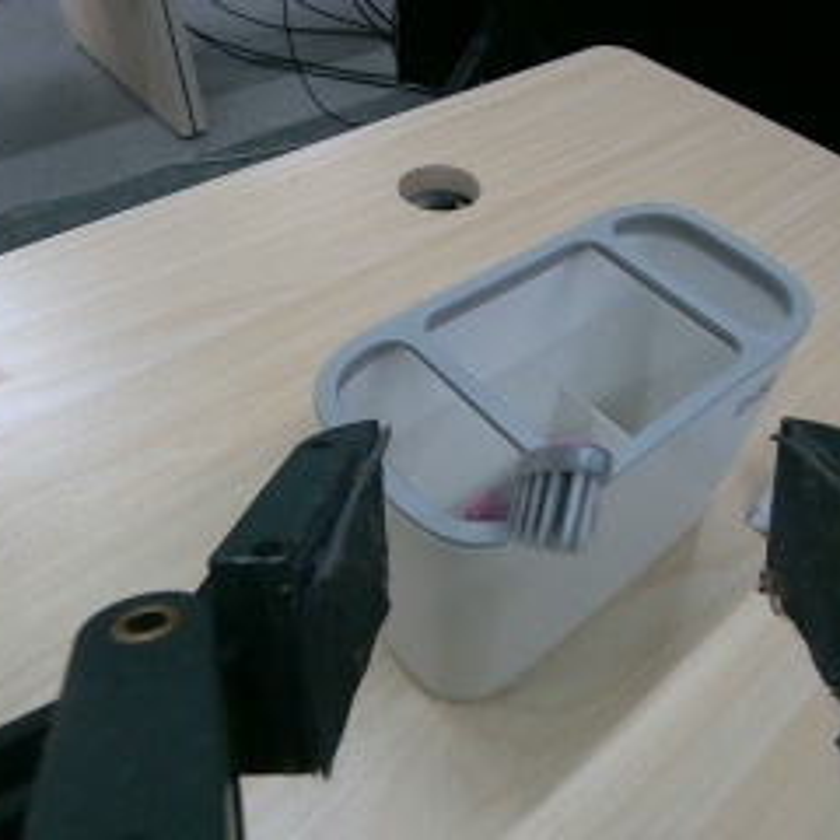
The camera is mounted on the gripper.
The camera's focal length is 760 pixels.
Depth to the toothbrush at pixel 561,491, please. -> 16.8 cm
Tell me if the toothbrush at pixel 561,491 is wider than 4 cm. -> no
